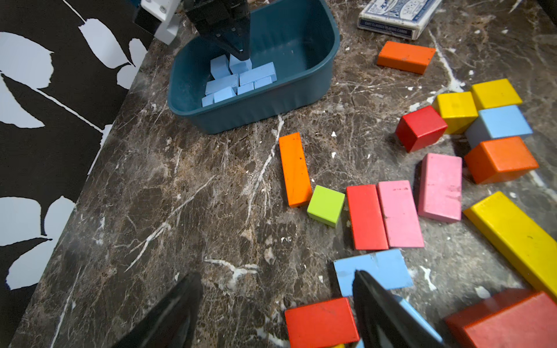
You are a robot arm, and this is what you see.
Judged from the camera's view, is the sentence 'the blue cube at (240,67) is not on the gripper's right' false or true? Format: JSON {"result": "true"}
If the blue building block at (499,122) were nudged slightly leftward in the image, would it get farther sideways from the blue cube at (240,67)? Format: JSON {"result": "no"}
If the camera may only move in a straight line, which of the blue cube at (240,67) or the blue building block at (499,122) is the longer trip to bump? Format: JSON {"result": "the blue cube"}
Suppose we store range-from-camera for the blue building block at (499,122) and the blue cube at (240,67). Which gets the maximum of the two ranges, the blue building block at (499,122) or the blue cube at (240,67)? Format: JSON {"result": "the blue cube"}
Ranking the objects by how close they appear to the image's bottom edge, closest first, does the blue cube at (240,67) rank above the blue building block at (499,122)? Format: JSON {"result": "no"}
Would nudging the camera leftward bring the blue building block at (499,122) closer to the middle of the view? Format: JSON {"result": "no"}
